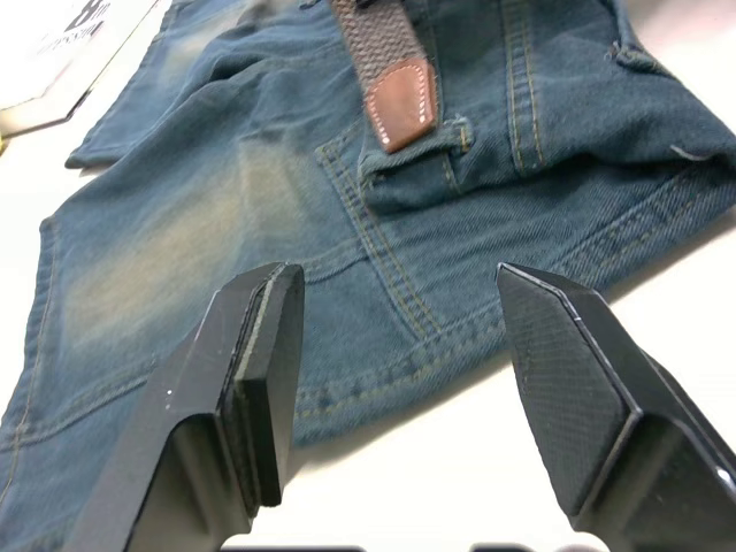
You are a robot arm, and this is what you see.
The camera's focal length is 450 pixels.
Estimate the distance between the camera and the spot at (x=519, y=165). 169 mm.
Is the spot at (x=699, y=254) less than 66 mm out from the lens? Yes or no? No.
What distance is the spot at (x=239, y=109) from the camera at? 304 mm.
Is the distance from the camera to the spot at (x=450, y=438) greater than the distance to the spot at (x=405, y=205)? Yes or no? No.
Depth reading at the spot at (x=351, y=275)? 190 mm.
what's the real distance the spot at (x=405, y=205) to the spot at (x=450, y=438) 94 mm.
How far does the camera sit from the spot at (x=51, y=369)? 256 mm.
The spot at (x=699, y=254) to the spot at (x=519, y=165), how far? 67 mm.
